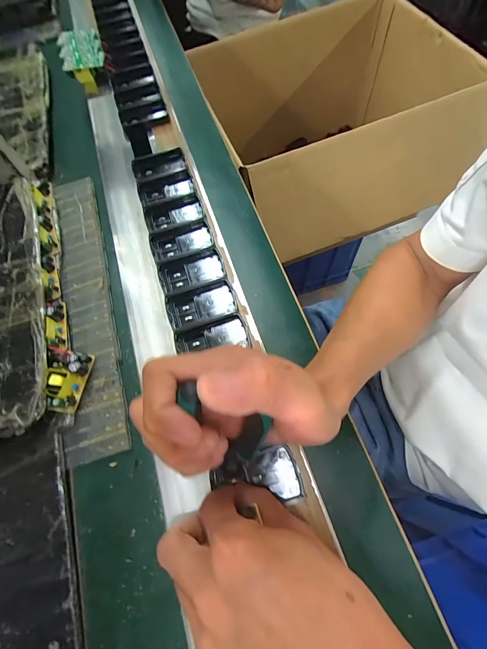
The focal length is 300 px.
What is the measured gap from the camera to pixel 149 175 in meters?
0.40

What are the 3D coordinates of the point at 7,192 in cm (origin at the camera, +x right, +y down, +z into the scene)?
(-31.2, -17.4, 39.3)

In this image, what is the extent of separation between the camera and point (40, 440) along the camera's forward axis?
0.30 metres

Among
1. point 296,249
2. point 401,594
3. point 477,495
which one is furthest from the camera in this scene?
point 296,249

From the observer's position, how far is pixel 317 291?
119.8cm

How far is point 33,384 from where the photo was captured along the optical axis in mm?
299

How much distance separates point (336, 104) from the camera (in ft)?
2.92

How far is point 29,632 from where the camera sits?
24.8 cm

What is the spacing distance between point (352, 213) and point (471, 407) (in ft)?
1.32

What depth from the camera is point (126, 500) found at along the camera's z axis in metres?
0.30

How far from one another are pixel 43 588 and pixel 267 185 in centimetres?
58.4

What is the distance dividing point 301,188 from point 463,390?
0.41m

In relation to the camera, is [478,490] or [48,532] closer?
[48,532]

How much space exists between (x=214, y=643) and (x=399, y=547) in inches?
8.43

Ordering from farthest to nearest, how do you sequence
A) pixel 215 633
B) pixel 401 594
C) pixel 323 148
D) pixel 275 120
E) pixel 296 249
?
pixel 275 120, pixel 296 249, pixel 323 148, pixel 401 594, pixel 215 633

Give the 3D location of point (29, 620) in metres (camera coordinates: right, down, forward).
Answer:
(-0.181, 0.250, 0.250)

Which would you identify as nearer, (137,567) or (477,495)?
(137,567)

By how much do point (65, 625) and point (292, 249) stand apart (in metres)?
0.59

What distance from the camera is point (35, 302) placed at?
0.34m

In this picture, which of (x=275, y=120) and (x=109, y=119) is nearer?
(x=109, y=119)

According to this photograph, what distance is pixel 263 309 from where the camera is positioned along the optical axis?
0.37 m

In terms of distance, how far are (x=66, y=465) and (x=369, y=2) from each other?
3.305ft

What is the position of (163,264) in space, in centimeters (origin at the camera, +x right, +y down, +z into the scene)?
(-8.8, -6.6, 32.6)
